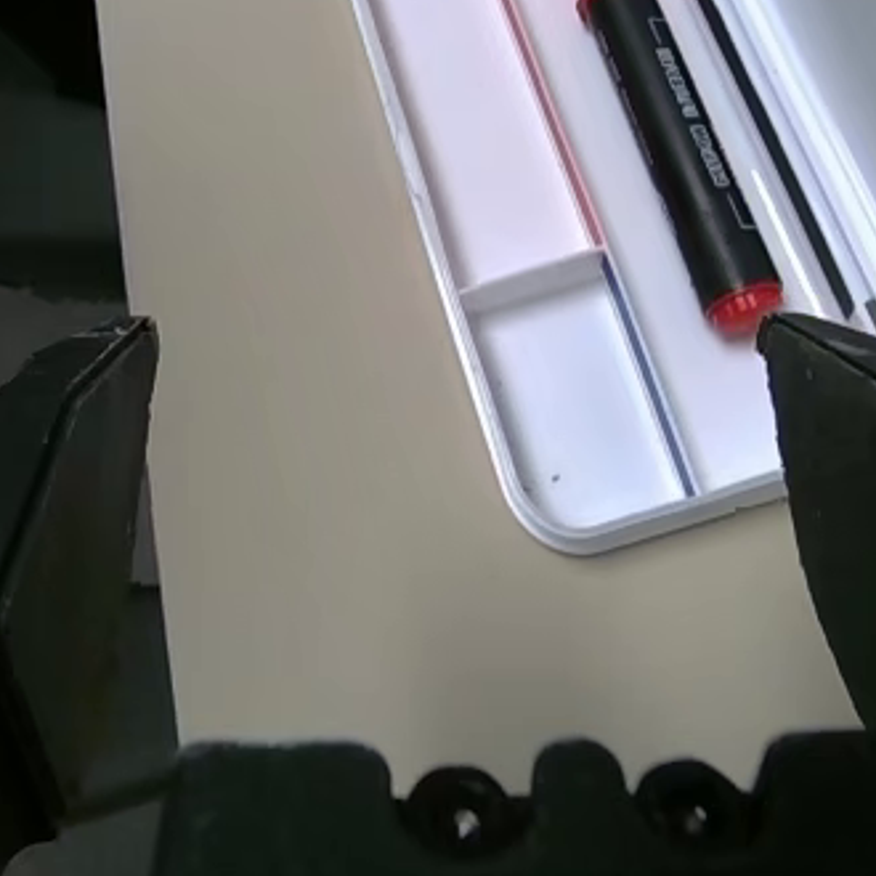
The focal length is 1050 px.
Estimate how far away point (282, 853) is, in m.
0.057
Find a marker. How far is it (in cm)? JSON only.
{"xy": [723, 248], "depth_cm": 23.7}
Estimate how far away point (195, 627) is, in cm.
23.8
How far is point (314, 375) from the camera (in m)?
0.257
